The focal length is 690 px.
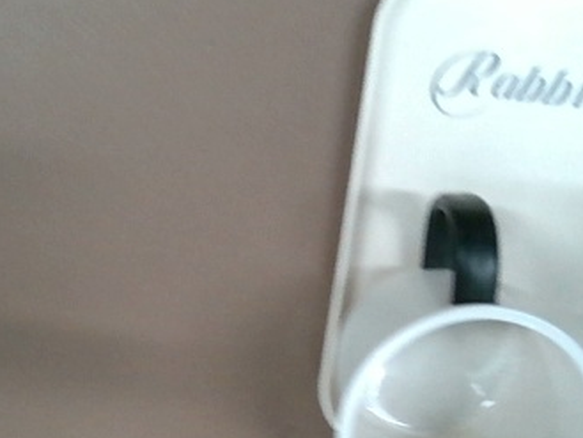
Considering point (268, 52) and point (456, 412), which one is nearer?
point (268, 52)

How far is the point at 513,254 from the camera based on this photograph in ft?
1.01

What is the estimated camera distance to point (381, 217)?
30.5 cm

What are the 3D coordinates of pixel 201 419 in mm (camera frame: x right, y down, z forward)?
(-44, 98, 324)

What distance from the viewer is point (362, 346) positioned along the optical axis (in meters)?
0.27

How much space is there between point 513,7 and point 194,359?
0.20 meters

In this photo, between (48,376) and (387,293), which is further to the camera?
(48,376)

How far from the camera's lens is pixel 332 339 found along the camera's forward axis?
12.08 inches

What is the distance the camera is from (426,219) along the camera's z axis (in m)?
0.29

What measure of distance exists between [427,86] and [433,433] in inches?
6.27

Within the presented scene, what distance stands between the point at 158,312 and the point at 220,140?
0.275 ft

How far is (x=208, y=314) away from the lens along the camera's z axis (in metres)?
0.32

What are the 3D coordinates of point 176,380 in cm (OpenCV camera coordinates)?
(-5.5, 7.7, 32.1)

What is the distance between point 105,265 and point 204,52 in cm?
10.4

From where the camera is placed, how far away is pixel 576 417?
9.85 inches

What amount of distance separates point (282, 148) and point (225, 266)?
5.9cm

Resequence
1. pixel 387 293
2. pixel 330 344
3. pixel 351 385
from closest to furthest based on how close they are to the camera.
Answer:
1. pixel 351 385
2. pixel 387 293
3. pixel 330 344

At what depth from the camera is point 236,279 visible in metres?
0.31

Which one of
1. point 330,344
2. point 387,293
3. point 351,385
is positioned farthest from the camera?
point 330,344

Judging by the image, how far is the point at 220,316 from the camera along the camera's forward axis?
317 millimetres

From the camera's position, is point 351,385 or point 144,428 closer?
point 351,385

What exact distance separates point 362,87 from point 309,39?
1.17 inches

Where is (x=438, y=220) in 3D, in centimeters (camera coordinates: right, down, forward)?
(5.8, 0.1, 27.6)
